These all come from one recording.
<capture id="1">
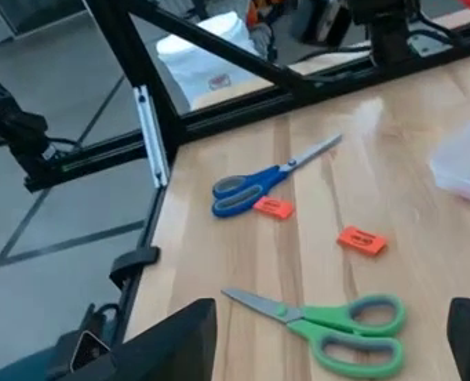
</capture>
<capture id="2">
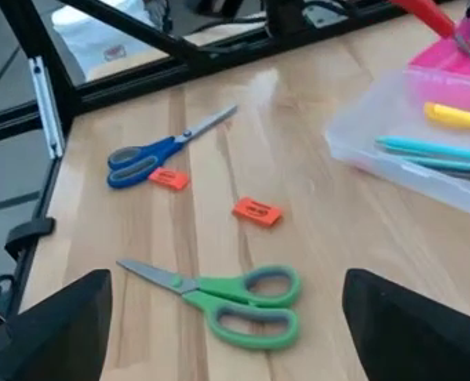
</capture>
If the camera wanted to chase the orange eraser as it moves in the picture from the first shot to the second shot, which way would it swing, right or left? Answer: Left
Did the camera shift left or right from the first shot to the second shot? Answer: Right
